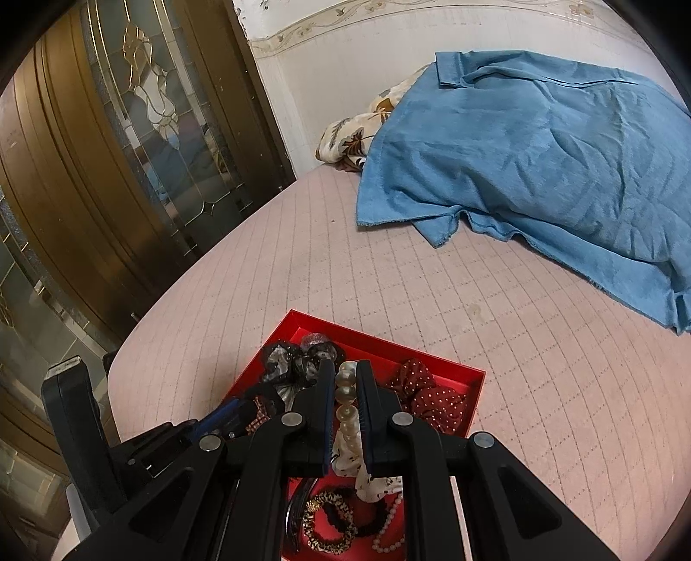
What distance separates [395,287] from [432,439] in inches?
12.28

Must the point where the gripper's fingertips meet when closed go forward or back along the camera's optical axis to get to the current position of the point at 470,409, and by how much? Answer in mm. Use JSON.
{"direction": "forward", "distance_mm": 77}

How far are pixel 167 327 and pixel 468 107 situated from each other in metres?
0.75

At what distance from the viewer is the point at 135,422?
287 millimetres

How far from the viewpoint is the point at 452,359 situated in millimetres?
275

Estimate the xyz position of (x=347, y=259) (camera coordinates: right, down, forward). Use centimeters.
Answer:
(1.0, -6.3, 43.0)

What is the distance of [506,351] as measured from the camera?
0.26 meters

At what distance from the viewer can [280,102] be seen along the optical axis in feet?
2.75

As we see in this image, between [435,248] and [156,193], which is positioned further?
[156,193]

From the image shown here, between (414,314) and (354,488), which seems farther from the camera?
(414,314)

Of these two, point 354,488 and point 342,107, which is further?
point 342,107

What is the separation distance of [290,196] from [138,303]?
25.20 inches

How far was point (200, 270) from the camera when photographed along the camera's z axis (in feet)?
1.73

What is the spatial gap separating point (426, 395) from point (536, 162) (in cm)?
39.0

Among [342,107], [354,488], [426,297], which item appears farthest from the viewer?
[342,107]

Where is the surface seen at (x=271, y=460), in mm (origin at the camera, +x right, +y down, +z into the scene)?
(-18, 41, 57)

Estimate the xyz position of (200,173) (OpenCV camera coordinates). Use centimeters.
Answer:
(-49.8, -44.1, 77.0)

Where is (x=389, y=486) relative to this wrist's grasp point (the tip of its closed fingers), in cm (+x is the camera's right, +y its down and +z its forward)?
(3.6, 10.6, 3.0)

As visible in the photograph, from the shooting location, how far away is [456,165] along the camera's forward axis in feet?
1.25

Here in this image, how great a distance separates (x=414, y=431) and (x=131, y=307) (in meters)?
0.97

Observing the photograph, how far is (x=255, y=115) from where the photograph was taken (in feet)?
2.70

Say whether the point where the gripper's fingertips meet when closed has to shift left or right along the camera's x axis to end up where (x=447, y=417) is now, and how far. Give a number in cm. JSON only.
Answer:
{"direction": "right", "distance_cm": 9.2}

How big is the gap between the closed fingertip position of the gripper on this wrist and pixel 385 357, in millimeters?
170

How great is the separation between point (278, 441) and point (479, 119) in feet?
1.89

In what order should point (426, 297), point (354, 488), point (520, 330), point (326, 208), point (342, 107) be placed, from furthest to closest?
point (342, 107) > point (326, 208) > point (426, 297) > point (520, 330) > point (354, 488)

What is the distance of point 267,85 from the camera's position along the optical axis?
0.77 metres

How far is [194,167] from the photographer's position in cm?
74.0
